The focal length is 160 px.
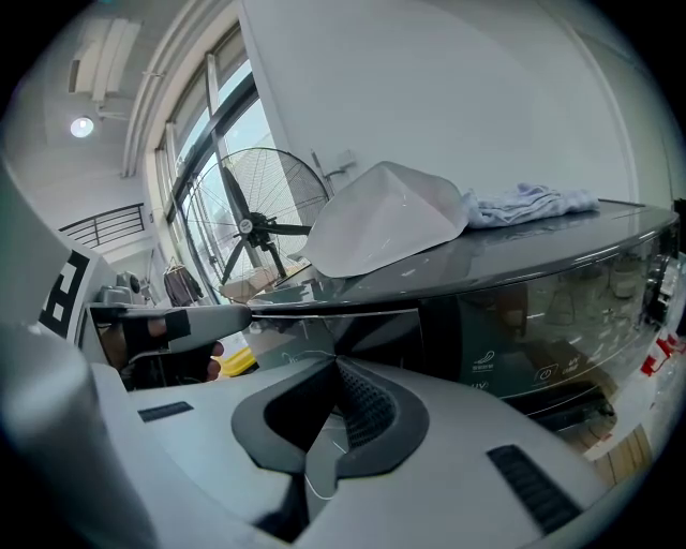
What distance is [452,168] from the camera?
53.9 cm

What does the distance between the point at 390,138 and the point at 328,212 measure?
2.548 feet

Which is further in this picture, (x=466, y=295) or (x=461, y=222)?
(x=461, y=222)

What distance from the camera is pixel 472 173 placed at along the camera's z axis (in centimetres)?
51.2

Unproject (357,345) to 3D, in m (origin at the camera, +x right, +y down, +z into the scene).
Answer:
(0.012, 0.046, 0.105)

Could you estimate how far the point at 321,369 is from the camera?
0.274 feet

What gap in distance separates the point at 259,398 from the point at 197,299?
3356 mm

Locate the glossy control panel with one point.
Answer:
(536, 344)

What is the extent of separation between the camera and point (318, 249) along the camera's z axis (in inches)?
4.82

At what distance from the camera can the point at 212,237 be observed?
1772 millimetres

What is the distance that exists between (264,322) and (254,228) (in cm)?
67.0

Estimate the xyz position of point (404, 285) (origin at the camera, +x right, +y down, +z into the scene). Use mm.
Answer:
(42, 5, 101)

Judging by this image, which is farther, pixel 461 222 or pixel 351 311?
pixel 461 222

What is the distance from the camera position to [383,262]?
0.132 meters

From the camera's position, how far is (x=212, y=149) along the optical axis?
1280 millimetres

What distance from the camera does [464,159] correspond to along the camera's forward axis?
50.2 cm

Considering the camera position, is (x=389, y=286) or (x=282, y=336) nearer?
(x=389, y=286)

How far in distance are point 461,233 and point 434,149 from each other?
69.6 centimetres
